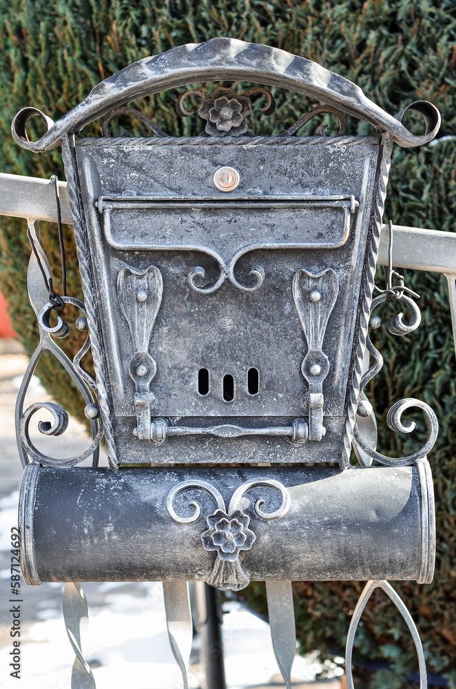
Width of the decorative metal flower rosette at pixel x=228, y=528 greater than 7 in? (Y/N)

N

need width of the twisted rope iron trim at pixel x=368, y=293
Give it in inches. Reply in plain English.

0.4 in wide.

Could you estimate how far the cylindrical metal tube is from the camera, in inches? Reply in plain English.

About 37.5 in from the camera.

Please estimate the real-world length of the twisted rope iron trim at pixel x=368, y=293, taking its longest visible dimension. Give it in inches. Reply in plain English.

I'd guess 12.5 in.

